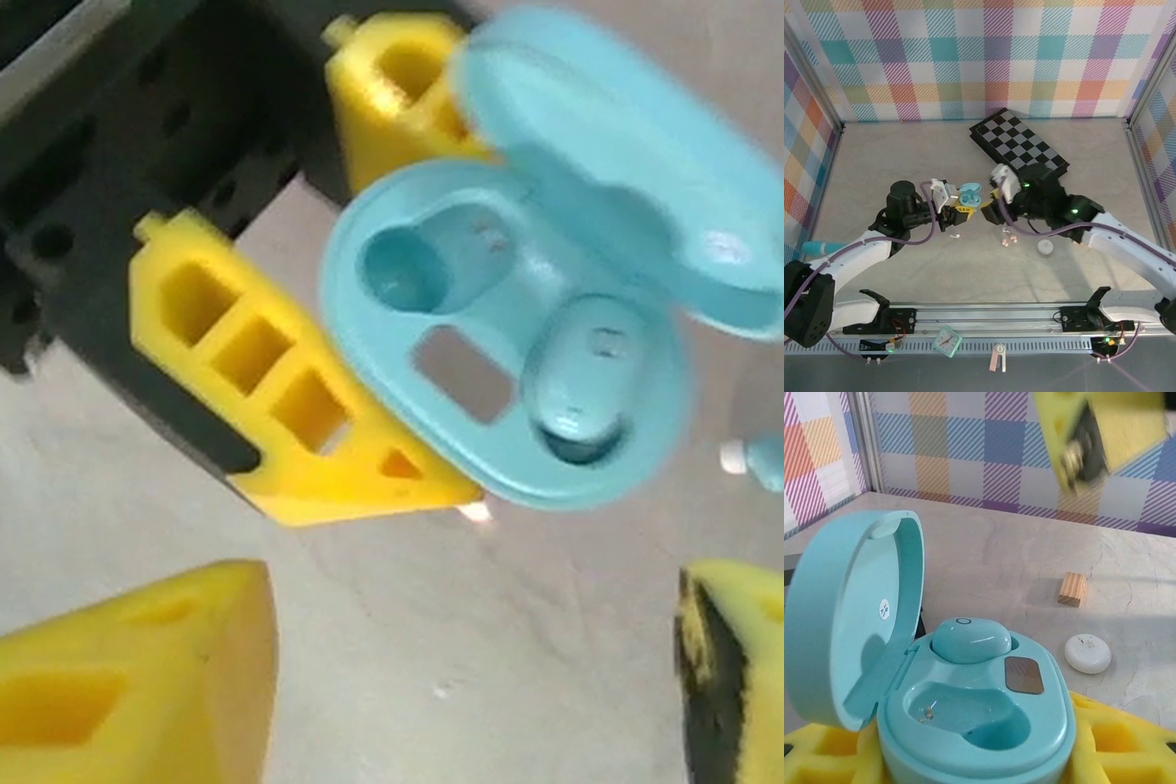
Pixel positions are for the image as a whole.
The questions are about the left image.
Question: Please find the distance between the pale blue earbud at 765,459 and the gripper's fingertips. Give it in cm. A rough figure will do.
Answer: 27

